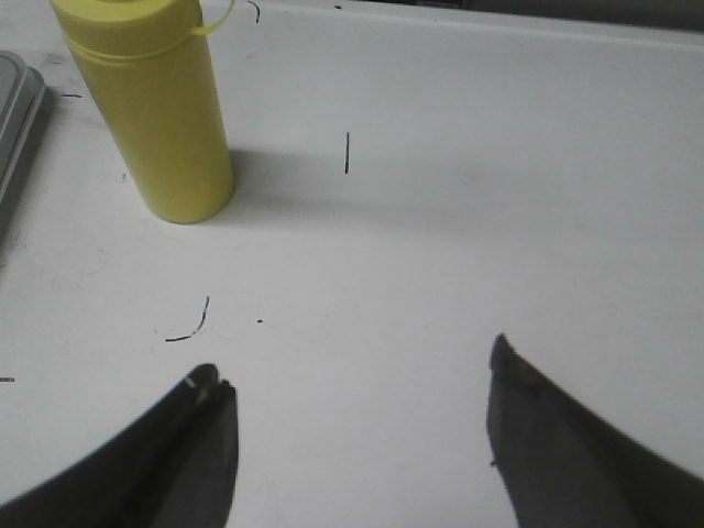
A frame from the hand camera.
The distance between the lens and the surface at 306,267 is 0.357 metres.
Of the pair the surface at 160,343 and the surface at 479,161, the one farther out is the surface at 479,161.
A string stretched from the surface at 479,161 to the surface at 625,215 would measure 0.111 metres.
